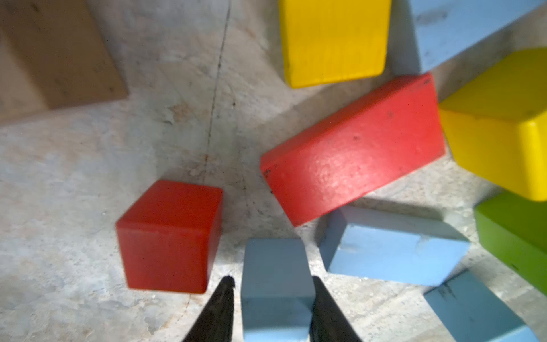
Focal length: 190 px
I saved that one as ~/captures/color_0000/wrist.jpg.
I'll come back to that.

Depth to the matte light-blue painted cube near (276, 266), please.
8.3 cm.
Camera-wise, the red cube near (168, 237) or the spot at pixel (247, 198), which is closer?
The red cube near (168, 237).
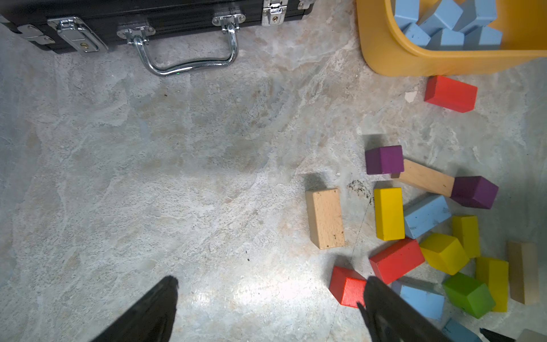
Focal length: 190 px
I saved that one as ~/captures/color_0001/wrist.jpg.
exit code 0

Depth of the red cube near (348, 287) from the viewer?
21.0 cm.
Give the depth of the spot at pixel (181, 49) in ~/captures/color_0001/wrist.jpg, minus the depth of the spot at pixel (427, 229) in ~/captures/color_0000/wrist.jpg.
13.9 cm.
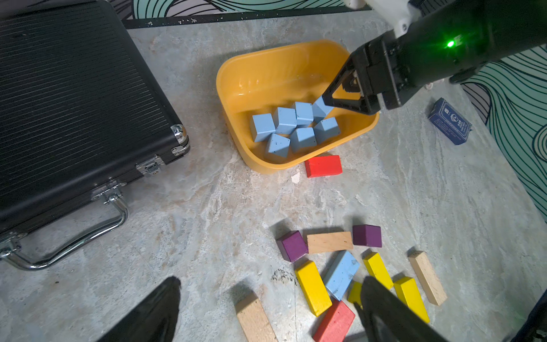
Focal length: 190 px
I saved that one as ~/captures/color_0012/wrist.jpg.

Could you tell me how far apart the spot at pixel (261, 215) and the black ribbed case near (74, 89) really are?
25.7 cm.
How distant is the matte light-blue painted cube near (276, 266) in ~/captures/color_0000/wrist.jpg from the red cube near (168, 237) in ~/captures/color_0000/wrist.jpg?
4.5 cm.
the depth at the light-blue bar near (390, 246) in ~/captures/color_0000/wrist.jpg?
8.6 cm.
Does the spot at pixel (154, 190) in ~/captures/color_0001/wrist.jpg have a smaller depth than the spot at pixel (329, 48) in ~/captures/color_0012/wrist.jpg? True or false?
True.
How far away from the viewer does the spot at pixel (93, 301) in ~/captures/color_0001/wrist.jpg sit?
21.0 cm.
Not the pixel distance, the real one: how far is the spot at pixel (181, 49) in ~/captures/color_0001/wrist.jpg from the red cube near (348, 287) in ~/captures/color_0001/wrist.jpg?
31.8 cm.
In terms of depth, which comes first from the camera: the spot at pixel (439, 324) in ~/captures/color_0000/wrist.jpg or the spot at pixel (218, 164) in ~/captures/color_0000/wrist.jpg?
The spot at pixel (218, 164) in ~/captures/color_0000/wrist.jpg.
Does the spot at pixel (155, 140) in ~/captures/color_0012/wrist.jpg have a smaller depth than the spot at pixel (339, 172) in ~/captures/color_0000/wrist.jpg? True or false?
False.
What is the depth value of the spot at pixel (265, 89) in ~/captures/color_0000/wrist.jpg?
7.3 cm.
